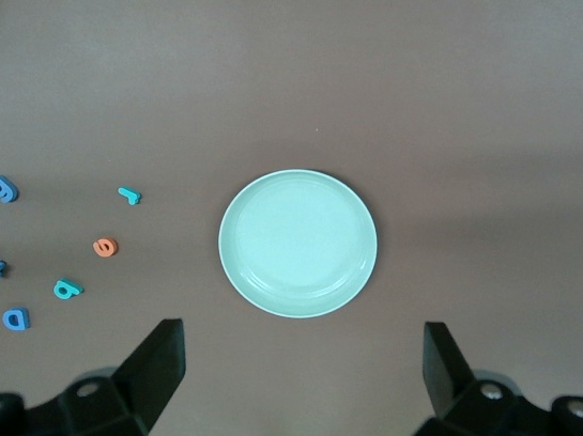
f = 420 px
I need to line up with the blue plate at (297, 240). How far sideways in cm? Digits only. Count left as positive. -> 3.4
Teleop check — nudging the hand 79cm forward, would it still be short of the blue plate? True or false? -> false
